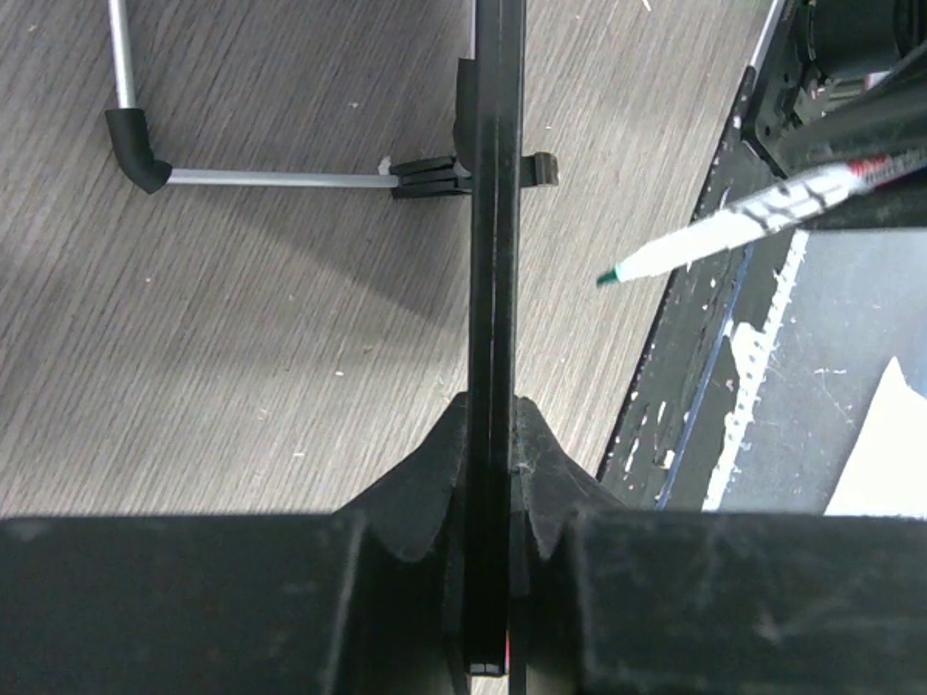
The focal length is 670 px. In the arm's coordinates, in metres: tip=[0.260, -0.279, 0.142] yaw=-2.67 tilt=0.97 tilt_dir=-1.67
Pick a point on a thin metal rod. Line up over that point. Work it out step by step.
Thin metal rod: at (119, 30)
Where the gripper would land: (279, 346)
Gap right in the picture ≈ -0.049 m
Gap up in the picture ≈ 0.102 m
Picture right, in the arm's axes = (cos(yaw), sin(yaw)) = (cos(-2.67), sin(-2.67)) = (-0.891, -0.454)
Picture up, in the arm's axes = (-sin(yaw), cos(yaw)) = (0.454, -0.891)
Move = gap right · picture right + gap up · picture up = -0.049 · (-0.891, -0.454) + 0.102 · (0.454, -0.891) = (0.090, -0.069) m
Goal = tip + move = (0.260, -0.279) + (0.090, -0.069) = (0.350, -0.348) m
Length of the move = √(0.090² + (-0.069)²) = 0.113 m
Lined up already (within 0.02 m)? 0.113 ≥ 0.02, so no
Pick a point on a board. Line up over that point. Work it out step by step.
Board: at (495, 184)
Where the gripper would land: (279, 346)
Gap right in the picture ≈ -0.039 m, after correcting for the viewing angle (in raw pixels, the point is right of the landing spot)
Gap up in the picture ≈ 0.042 m
Picture right, in the arm's axes = (cos(yaw), sin(yaw)) = (cos(-2.67), sin(-2.67)) = (-0.891, -0.454)
Picture up, in the arm's axes = (-sin(yaw), cos(yaw)) = (0.454, -0.891)
Move = gap right · picture right + gap up · picture up = -0.039 · (-0.891, -0.454) + 0.042 · (0.454, -0.891) = (0.054, -0.020) m
Goal = tip + move = (0.260, -0.279) + (0.054, -0.020) = (0.314, -0.299) m
Length of the move = √(0.054² + (-0.020)²) = 0.058 m
Lined up already (within 0.02 m)? 0.058 ≥ 0.02, so no
